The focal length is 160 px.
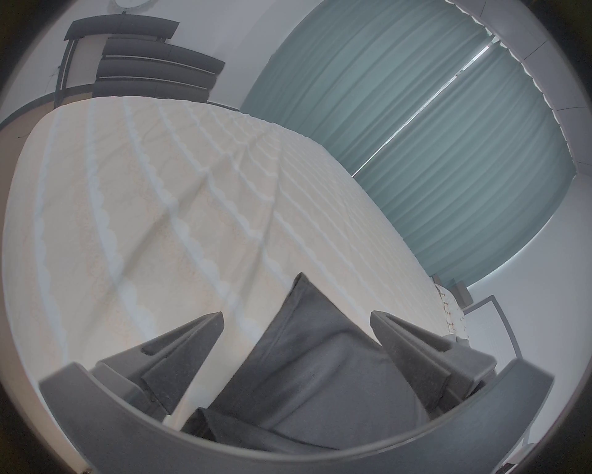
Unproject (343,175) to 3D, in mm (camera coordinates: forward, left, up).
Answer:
(902, -283, 368)

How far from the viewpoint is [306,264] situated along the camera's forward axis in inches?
9.63

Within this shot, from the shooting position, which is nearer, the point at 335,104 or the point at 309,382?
the point at 309,382

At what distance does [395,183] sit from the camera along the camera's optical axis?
1211mm

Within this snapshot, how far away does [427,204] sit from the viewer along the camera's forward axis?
113.2cm

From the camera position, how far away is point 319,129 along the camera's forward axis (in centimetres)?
136.0

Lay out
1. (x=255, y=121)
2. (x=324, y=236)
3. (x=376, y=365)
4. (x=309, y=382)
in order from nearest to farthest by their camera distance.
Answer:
(x=309, y=382) → (x=376, y=365) → (x=324, y=236) → (x=255, y=121)

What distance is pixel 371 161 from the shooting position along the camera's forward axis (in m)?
1.25

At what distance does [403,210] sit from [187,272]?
1.56 metres

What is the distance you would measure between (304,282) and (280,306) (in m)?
0.05

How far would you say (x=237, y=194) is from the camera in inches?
9.32

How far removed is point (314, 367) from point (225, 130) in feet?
1.61

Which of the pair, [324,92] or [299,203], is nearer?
[299,203]

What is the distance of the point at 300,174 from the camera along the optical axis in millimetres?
454

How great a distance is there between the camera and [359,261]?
0.37 m

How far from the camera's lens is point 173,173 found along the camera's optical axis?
17.9cm

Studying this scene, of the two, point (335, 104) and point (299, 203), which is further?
point (335, 104)

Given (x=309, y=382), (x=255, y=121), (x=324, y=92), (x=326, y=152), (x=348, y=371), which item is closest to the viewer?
(x=309, y=382)

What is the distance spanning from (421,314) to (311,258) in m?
0.56

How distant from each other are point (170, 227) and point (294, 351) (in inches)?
7.20

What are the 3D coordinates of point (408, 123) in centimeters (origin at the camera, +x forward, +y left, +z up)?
(98.6, -94.4, 95.4)

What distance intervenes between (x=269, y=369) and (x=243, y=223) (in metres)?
0.17

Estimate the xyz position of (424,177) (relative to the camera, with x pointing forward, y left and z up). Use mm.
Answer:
(1075, -1085, 502)
